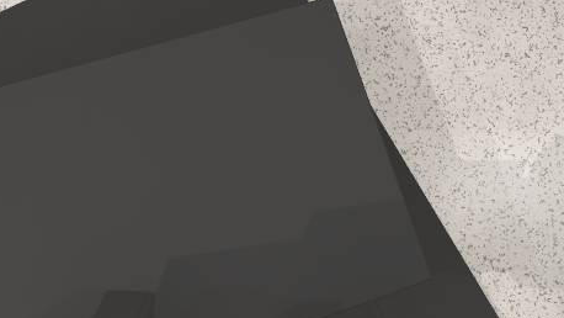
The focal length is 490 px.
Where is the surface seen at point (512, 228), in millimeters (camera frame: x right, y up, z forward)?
(99, -30, 220)

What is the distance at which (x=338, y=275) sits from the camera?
0.563ft

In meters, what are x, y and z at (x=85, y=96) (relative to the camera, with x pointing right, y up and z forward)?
(-0.068, 0.022, 0.165)

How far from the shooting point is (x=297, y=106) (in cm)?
17.7

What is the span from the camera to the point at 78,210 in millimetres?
159

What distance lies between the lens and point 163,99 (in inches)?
6.66

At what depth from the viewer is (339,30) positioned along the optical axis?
0.604ft

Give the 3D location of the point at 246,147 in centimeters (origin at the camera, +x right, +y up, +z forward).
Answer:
(-1.2, 0.4, 17.2)

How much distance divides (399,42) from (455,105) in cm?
3.7

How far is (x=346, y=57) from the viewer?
18.3 centimetres

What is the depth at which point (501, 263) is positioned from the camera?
0.217 meters

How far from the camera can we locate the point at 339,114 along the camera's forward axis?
18.0cm

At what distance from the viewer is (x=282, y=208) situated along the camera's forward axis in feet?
0.562
